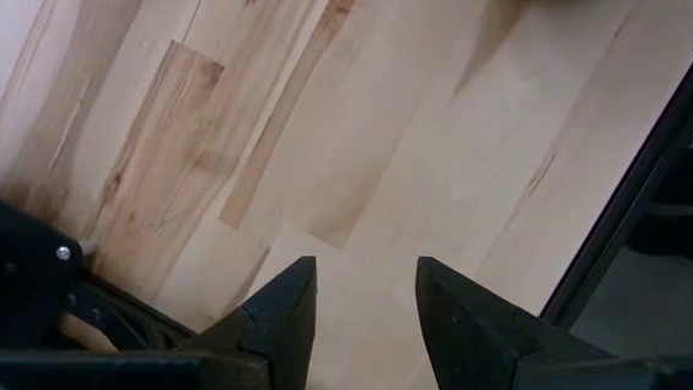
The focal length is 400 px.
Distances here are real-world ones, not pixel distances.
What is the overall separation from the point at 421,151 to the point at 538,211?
8.8 centimetres

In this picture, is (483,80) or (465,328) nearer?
(465,328)

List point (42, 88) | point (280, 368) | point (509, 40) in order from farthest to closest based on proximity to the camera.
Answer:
point (42, 88) → point (509, 40) → point (280, 368)

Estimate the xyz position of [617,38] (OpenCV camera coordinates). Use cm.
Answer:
(17.5, -10.1, 26.3)

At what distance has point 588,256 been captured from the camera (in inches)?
10.57

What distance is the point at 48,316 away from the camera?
0.880ft

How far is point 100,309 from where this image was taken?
0.269 m

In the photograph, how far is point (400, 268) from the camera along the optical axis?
0.278 metres

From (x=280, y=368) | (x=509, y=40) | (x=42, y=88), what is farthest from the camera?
(x=42, y=88)

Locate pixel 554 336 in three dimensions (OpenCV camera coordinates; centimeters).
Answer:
(3.4, 2.3, 6.5)

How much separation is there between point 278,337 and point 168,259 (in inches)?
10.10

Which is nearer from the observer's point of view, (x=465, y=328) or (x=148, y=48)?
(x=465, y=328)

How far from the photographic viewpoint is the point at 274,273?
28.4 centimetres

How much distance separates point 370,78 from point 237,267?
0.162 meters

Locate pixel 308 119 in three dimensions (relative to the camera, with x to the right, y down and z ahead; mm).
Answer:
(-26, -52, 278)

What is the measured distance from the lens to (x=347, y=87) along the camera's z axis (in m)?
0.275

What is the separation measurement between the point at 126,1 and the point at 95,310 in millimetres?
219

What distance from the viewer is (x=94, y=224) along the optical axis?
0.290 m

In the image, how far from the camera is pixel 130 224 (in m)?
0.289

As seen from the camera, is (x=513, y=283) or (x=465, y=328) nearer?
(x=465, y=328)

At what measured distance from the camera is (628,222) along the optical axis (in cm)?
26.5

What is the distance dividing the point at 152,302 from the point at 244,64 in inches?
7.35

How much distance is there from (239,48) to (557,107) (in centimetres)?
21.9
